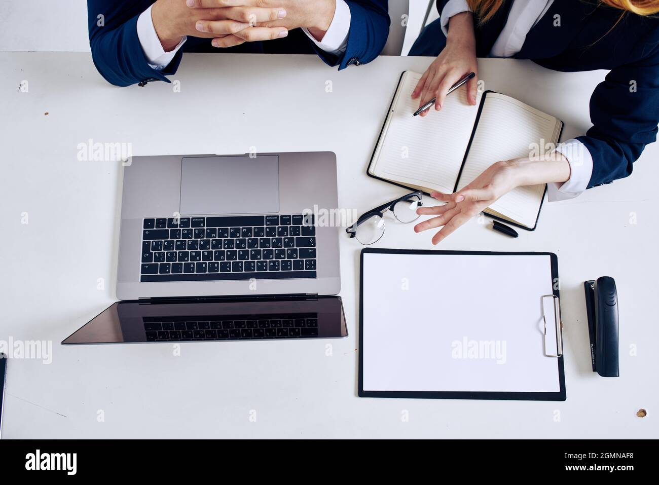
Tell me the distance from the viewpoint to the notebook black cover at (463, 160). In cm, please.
75.8 centimeters.
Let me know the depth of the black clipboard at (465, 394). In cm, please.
70.0 centimeters.
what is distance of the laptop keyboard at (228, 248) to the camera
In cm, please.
71.5 centimeters.
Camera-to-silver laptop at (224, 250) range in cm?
71.4 centimeters.
